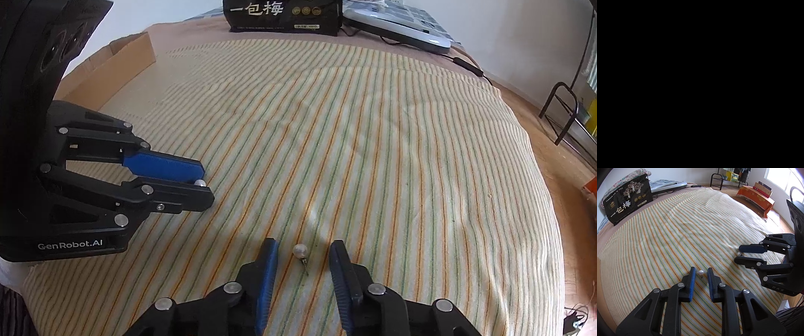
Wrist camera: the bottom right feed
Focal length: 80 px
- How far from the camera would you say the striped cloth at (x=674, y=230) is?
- 16.3 centimeters
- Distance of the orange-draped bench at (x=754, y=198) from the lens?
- 96.4 centimeters
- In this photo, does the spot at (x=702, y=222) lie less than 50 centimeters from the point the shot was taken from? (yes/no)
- yes
